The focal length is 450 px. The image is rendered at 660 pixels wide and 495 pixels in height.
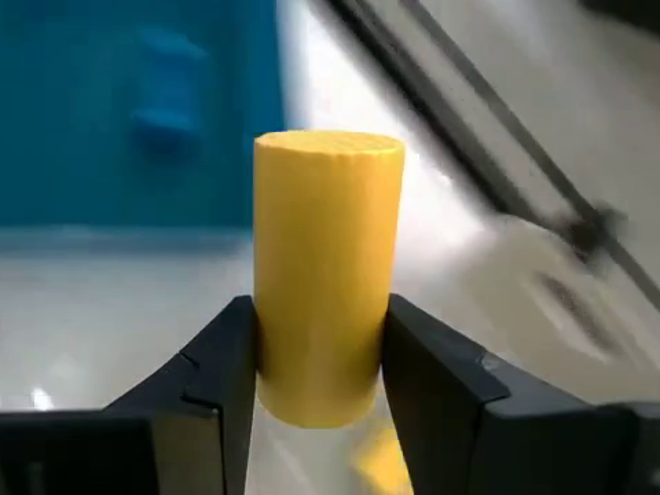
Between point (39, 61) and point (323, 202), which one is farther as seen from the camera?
point (39, 61)

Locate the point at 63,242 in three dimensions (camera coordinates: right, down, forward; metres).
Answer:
(-0.146, -0.003, 0.233)

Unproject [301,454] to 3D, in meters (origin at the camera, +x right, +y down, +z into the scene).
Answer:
(-0.016, 0.115, 0.248)

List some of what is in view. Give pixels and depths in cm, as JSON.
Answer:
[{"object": "pale grey bin", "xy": [563, 277], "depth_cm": 25.4}, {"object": "yellow cylinder", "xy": [329, 261], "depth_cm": 8.6}]

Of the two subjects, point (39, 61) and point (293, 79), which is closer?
point (39, 61)

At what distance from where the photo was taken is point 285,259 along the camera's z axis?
0.288 ft

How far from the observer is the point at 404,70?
0.340 metres

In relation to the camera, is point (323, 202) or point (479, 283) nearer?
point (323, 202)

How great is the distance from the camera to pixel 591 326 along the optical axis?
26.8cm

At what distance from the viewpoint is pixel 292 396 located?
9.7cm

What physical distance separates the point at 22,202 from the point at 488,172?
1.010 feet

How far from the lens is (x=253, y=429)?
24.2cm

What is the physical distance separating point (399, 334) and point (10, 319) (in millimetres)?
217

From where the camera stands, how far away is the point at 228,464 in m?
0.069

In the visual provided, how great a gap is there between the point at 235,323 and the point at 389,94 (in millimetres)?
297

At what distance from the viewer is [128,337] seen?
233mm

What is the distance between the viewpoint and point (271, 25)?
0.273 m

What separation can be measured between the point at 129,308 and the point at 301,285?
18.3 cm
